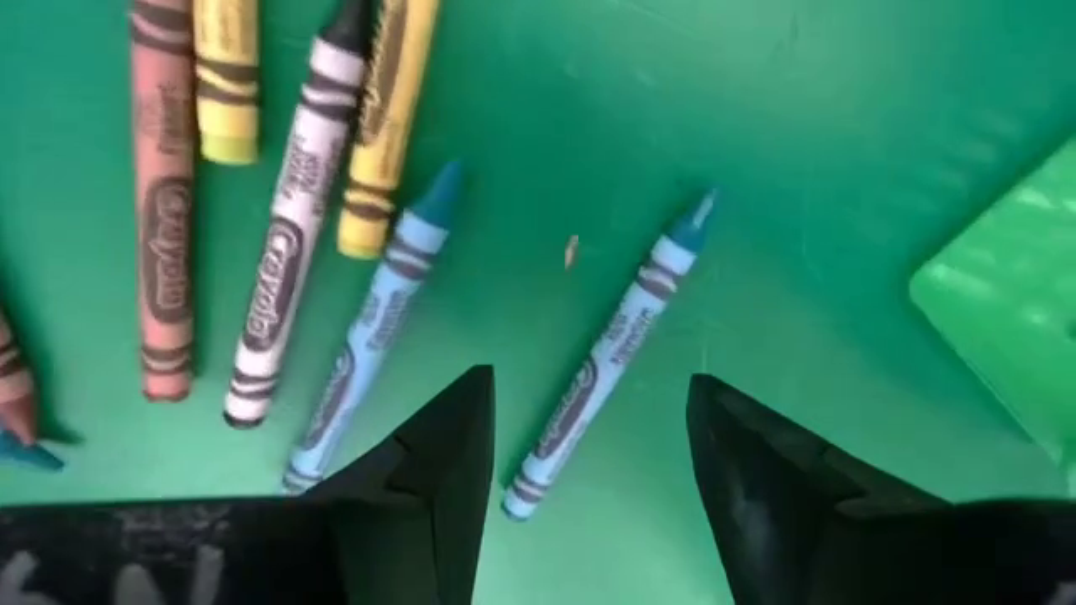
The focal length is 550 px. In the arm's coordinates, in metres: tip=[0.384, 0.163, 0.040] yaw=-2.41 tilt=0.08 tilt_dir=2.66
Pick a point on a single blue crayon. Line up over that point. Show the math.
Single blue crayon: pixel (609, 373)
Spot straight below the gripper: (589, 376)
Offset right in the picture ≈ 0.004 m
Offset up in the picture ≈ 0.000 m
Picture right, in the arm's axes = (cos(yaw), sin(yaw)) = (cos(-2.41), sin(-2.41)) = (-0.744, -0.668)
Picture up, in the arm's axes = (-sin(yaw), cos(yaw)) = (0.668, -0.744)
Move = offset right × picture right + offset up × picture up = 0.004 × (-0.744, -0.668) + 0.000 × (0.668, -0.744) = (-0.003, -0.003) m
Target = tip + move = (0.384, 0.163) + (-0.003, -0.003) = (0.381, 0.160) m
Distance to move = √((-0.003)² + (-0.003)²) = 0.004 m
Lined up before moving (within 0.02 m)? 0.004 < 0.02, so yes
